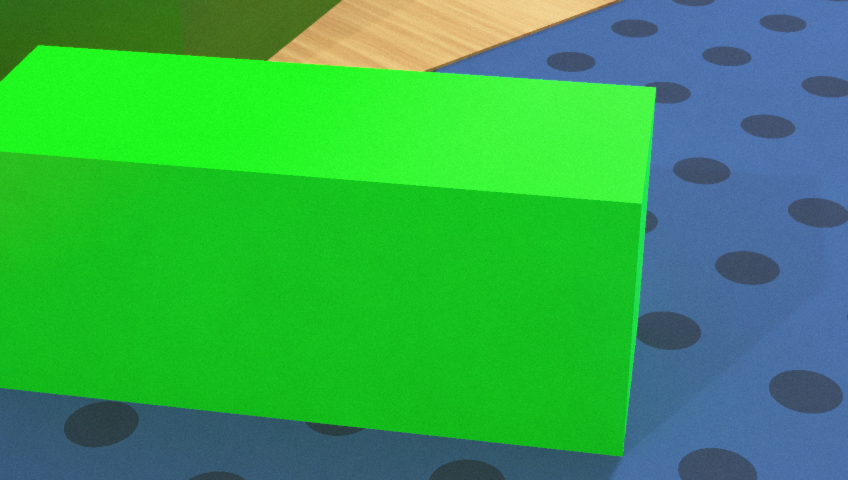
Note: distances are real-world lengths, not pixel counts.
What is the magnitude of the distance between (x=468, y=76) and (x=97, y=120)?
0.254 ft

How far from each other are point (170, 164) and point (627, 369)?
0.313 ft

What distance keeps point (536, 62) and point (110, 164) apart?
0.205 metres

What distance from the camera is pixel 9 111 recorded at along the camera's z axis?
0.967 ft

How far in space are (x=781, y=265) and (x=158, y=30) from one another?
0.183 m

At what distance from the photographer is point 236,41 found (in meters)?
0.434

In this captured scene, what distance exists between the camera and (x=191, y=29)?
40.8 cm

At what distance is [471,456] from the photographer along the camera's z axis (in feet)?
0.951

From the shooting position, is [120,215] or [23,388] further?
[23,388]

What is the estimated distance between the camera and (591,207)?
0.262m

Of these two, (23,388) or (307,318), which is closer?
(307,318)

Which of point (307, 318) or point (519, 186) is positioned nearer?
point (519, 186)

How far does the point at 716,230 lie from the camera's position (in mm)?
364

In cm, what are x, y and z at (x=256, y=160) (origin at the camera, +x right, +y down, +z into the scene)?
(-3.2, -1.5, 27.5)

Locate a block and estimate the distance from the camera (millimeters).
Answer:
(325, 243), 276 millimeters

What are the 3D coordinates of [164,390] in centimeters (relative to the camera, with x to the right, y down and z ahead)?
(-5.4, 3.1, 30.3)

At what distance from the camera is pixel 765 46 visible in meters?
0.462

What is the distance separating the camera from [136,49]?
16.26 inches
